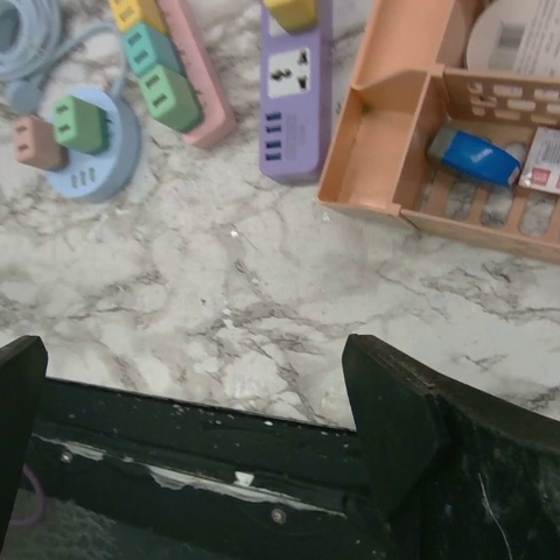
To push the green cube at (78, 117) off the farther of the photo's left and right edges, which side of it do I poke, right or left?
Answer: Left.
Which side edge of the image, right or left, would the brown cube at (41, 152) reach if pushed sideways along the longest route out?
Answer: Right.
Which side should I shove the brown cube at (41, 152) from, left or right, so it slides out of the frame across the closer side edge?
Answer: Right.
